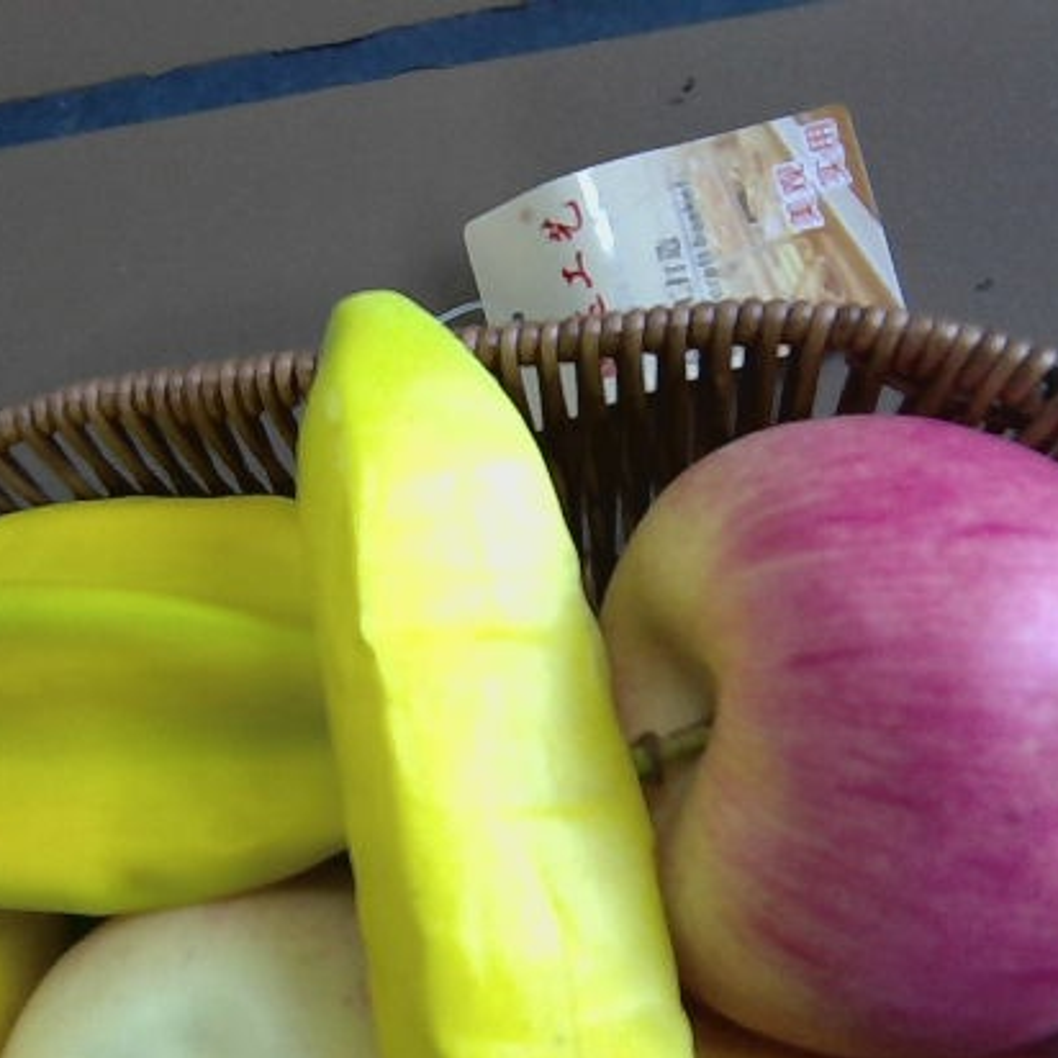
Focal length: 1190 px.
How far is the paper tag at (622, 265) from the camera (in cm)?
21.3
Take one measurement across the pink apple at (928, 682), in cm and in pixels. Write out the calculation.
Physical size ~ 7.5 cm
Edge pixels: (865, 416), (1015, 1043)
Size in the image = sqrt((1015 - 865)**2 + (1043 - 416)**2) = 645 px
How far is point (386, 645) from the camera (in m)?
0.14
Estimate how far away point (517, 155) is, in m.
0.23
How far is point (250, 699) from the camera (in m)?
0.17
